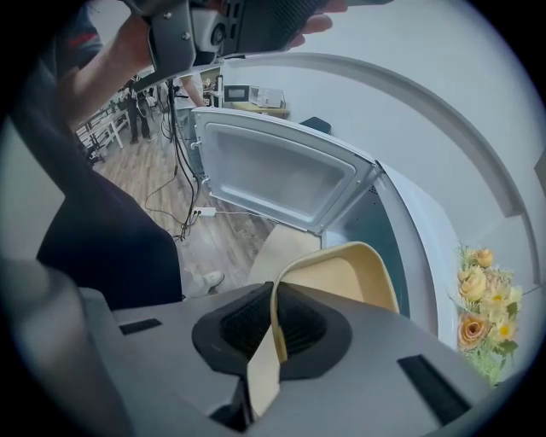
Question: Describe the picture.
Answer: A wide-angle view shows a dark gripper with a pale yellow container, an open white door, yellow and orange flowers on the right, and people on a wood-look floor in the background.

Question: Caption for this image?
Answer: A fisheye view of a gripper holding a yellow container beside an open white door.

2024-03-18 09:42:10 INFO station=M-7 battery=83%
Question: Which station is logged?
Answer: The logged station is M-7.

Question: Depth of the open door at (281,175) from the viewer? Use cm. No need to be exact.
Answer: 26

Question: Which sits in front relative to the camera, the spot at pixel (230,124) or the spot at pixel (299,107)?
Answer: spot at pixel (230,124)

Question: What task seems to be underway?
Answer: The gripper seems to be moving a yellow container into or out of a white appliance with its door open.

